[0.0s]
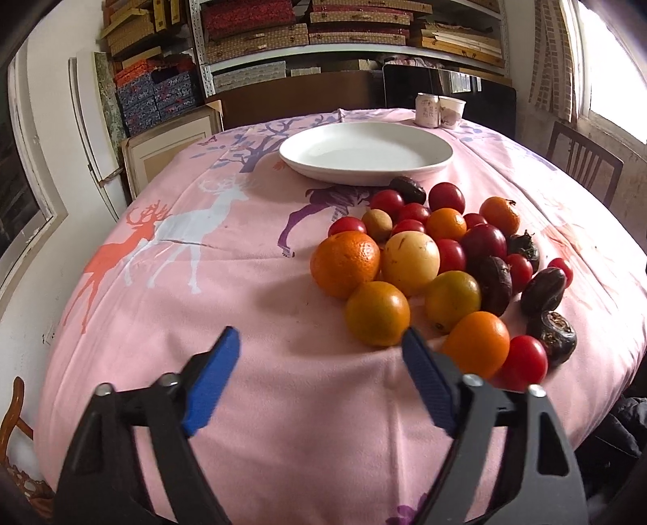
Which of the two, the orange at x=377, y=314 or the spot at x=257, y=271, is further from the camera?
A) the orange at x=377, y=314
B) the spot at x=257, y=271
B

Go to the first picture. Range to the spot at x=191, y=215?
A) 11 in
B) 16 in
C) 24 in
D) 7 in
A

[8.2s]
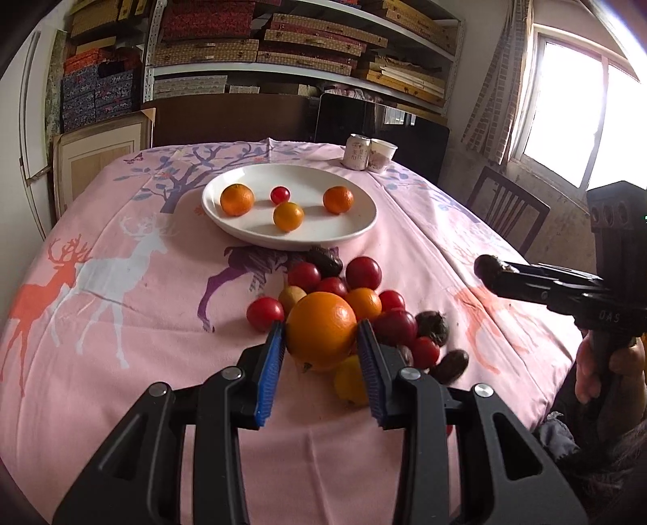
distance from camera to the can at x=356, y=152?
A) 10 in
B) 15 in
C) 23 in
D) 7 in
C

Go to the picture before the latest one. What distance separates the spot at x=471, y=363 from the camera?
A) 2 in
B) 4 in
B

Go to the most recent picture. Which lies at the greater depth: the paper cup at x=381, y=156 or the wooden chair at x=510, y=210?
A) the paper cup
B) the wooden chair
B

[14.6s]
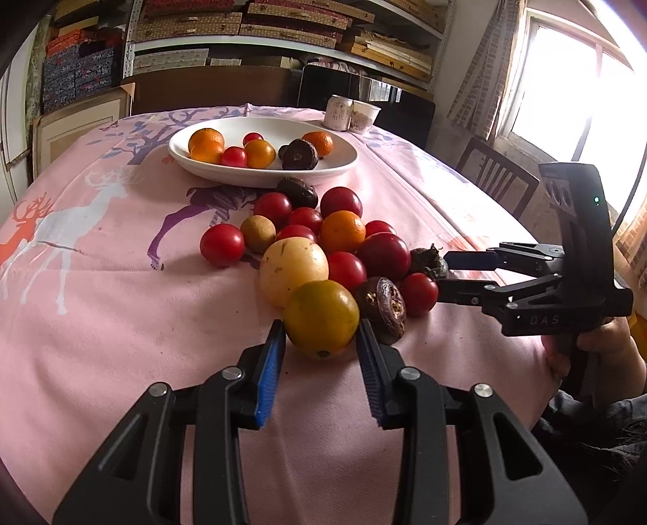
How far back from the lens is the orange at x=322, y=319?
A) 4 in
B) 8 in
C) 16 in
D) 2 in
A

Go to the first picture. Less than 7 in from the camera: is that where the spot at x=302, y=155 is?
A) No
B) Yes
A

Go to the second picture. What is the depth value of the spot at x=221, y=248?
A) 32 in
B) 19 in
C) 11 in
C

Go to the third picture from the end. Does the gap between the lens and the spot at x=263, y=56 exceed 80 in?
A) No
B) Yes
A

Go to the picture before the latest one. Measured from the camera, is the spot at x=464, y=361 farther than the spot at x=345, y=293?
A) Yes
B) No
B

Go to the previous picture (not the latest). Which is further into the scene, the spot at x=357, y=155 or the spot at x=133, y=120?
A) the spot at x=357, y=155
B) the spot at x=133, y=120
B

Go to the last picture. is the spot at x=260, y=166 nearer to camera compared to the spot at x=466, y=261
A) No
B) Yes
A

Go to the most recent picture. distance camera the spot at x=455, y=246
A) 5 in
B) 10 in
B

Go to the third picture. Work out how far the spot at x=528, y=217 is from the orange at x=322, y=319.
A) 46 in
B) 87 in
A

